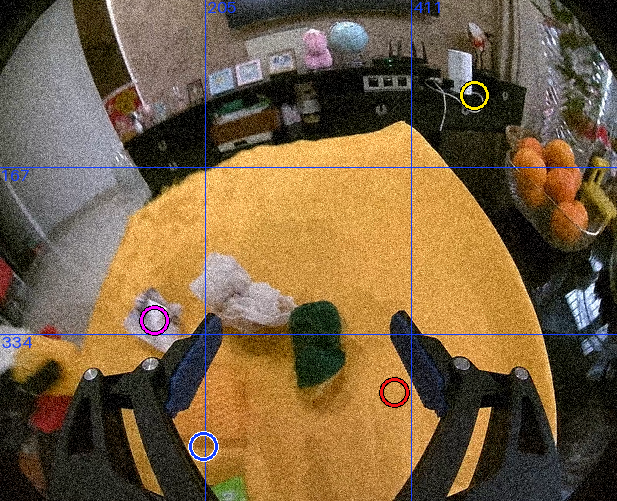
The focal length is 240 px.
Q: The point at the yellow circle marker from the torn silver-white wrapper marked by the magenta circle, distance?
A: roughly 1.440 meters
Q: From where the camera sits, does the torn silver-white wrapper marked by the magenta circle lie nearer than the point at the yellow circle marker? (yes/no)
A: yes
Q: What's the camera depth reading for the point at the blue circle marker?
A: Depth: 0.127 meters.
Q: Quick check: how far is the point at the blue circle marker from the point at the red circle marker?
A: My estimate is 0.152 meters.
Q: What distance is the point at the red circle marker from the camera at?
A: Its depth is about 0.137 meters.
